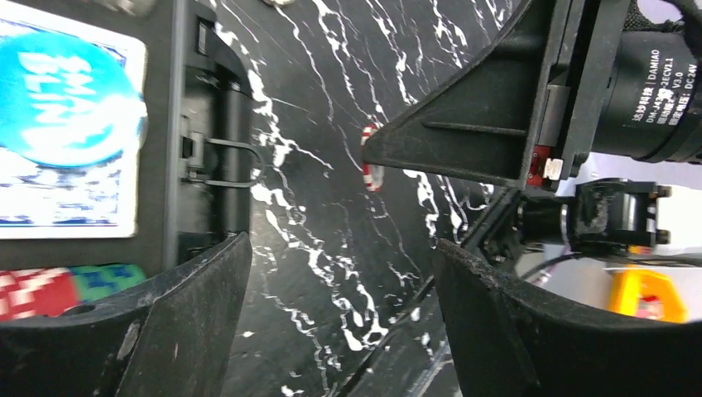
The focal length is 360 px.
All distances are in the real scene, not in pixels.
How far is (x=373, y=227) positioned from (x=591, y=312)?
25.2 centimetres

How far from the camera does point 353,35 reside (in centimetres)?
31.4

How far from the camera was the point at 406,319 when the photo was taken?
1.140ft

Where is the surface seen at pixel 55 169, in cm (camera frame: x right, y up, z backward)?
(-11.4, 1.3, -14.0)

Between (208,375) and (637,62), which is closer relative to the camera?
(208,375)

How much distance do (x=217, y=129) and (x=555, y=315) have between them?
0.212 meters

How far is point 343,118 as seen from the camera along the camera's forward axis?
1.001 ft

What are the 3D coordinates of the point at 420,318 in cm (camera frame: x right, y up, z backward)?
(7.7, -11.8, -36.0)

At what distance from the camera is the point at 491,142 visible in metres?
0.167

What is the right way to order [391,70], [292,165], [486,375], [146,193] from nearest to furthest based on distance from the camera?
[486,375], [146,193], [292,165], [391,70]

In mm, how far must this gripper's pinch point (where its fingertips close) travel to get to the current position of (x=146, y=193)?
94

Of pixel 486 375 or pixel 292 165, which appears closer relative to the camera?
pixel 486 375

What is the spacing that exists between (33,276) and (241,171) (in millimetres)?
114

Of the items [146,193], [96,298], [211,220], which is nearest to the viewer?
[96,298]

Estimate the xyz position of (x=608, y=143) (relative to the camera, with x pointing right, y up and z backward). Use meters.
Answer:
(0.124, 0.028, -0.167)

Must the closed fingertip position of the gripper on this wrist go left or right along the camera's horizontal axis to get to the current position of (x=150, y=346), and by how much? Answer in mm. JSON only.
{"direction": "left", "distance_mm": 37}

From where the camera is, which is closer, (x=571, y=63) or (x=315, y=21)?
(x=571, y=63)

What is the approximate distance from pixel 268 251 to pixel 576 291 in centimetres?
56.1

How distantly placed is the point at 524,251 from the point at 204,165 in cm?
42.9

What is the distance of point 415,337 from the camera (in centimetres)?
35.4

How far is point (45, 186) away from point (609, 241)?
1.481 feet

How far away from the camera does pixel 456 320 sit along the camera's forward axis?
115 millimetres

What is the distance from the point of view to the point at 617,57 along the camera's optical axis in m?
0.152

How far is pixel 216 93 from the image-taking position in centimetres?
22.7

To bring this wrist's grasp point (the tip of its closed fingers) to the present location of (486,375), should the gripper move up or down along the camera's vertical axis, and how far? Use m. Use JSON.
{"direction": "down", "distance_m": 0.027}

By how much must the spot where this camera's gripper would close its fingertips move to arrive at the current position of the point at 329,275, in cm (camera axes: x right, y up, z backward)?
(-1.0, -4.2, -14.3)

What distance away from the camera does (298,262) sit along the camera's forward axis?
275 millimetres
